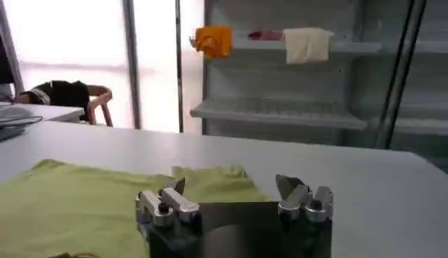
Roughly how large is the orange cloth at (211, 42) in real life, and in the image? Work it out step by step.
Physical size ~ 18.0 cm
Edges: (195, 42), (231, 42)
Apparent size = 231 - 195 = 36 px
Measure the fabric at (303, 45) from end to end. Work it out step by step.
Physical size ~ 19.2 cm
Edges: (285, 45), (328, 45)
Apparent size = 328 - 285 = 43 px
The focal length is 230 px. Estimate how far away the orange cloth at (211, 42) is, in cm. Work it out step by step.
Depth = focal length * physical size / apparent size = 230 * 18.0 / 36 = 115.0 cm
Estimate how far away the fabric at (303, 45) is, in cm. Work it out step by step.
Depth = focal length * physical size / apparent size = 230 * 19.2 / 43 = 102.7 cm
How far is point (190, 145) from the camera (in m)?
0.638
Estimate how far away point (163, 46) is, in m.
1.798
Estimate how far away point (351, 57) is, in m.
1.363
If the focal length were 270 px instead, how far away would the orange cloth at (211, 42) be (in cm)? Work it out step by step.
Depth = focal length * physical size / apparent size = 270 * 18.0 / 36 = 135.0 cm
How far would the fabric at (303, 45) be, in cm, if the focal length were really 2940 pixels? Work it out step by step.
Depth = focal length * physical size / apparent size = 2940 * 19.2 / 43 = 1312.7 cm
